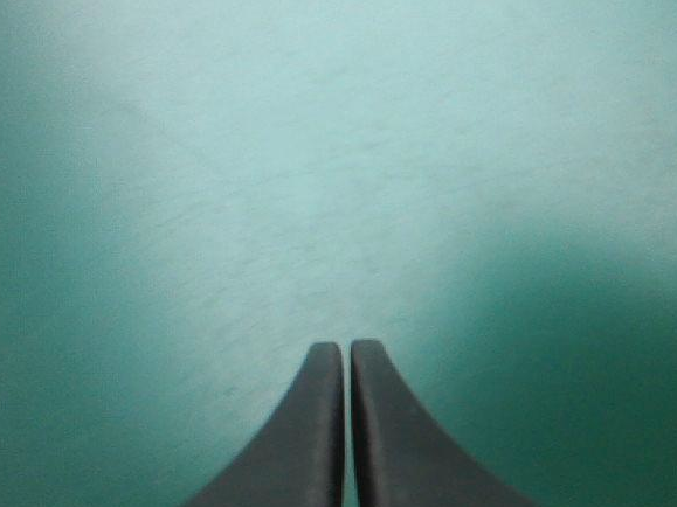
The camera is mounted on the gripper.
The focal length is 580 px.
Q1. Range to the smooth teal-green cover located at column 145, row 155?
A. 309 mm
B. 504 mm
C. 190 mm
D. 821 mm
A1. A. 309 mm

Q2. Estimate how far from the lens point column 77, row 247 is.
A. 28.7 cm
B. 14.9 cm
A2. A. 28.7 cm

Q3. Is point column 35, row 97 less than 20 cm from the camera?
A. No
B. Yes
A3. A. No

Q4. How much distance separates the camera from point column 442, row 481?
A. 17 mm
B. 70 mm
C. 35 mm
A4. B. 70 mm

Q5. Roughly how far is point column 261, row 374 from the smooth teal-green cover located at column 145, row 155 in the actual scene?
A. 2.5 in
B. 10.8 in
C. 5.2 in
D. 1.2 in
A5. C. 5.2 in

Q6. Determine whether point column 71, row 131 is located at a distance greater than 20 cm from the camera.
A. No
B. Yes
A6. B. Yes

